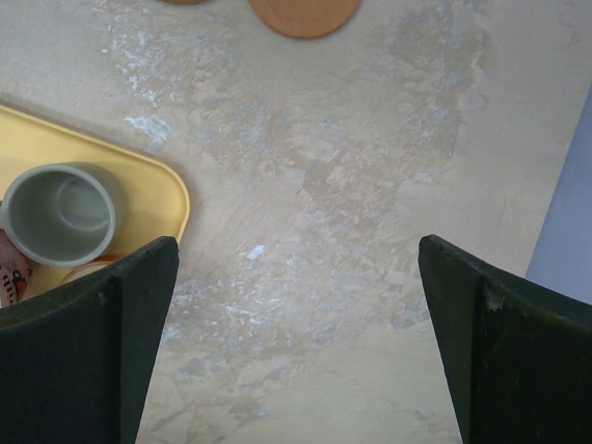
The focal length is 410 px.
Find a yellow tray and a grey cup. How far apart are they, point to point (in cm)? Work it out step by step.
Yellow tray: pixel (6, 141), depth ≈ 28.8 cm
Grey cup: pixel (59, 212), depth ≈ 29.3 cm
Offset in the image plane ≈ 6.2 cm
Depth offset = 29.3 - 28.8 = 0.5 cm
Distance = √(offset in the image plane² + depth offset²) = √(6.2² + 0.5²) = 6.2 cm
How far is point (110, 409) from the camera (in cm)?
9.8
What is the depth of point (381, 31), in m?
0.315
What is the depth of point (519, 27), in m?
0.331
